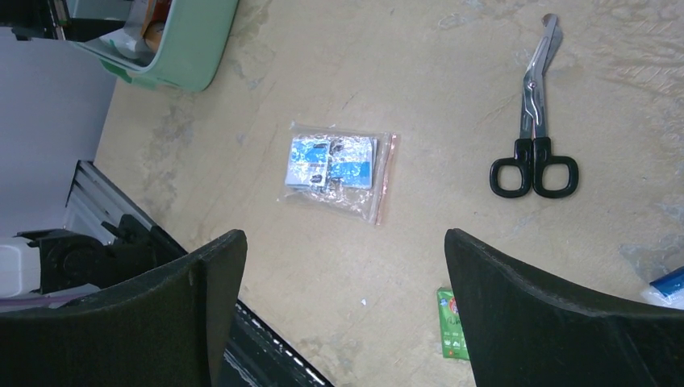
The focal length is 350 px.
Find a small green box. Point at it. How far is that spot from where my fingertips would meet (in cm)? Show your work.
Where the fingertips would meet: at (344, 235), depth ≈ 15.0 cm
Small green box: at (454, 351), depth ≈ 28.6 cm
Forward = object depth - fingertip depth = 28.6 - 15.0 = 13.6 cm
Right of the fingertips ≈ 8.8 cm
Down from the fingertips ≈ 10.9 cm
Total distance = √(forward² + right² + down²) = √(13.6² + 8.8² + 10.9²) = 19.5 cm
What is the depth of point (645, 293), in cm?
24.1
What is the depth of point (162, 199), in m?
0.525
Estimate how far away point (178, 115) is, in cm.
51.1
